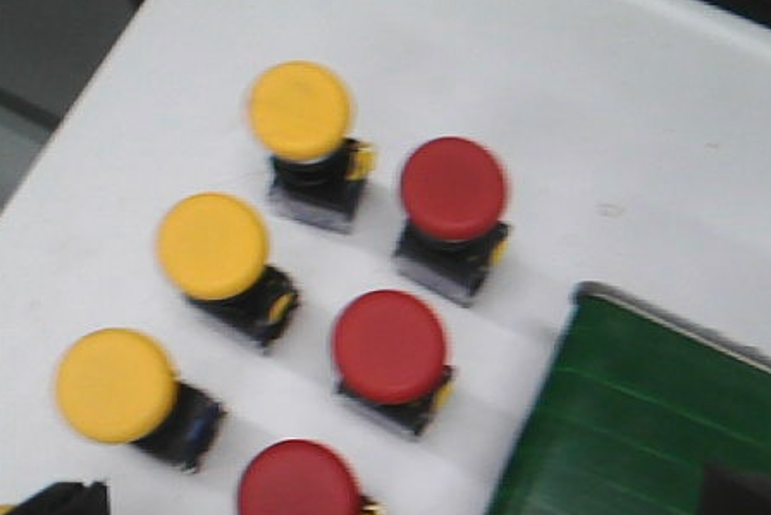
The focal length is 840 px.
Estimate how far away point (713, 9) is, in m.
0.391
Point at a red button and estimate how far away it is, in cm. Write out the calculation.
Pixel: (300, 502)
Opposite edges: (238, 502), (360, 502)
Span in the image = 360 - 238 = 122 px
Actual span ≈ 3.7 cm
Depth = focal length × actual span / span in the image = 840 × 3.7 / 122 = 25.5 cm
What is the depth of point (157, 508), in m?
0.327
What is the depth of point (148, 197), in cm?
36.5
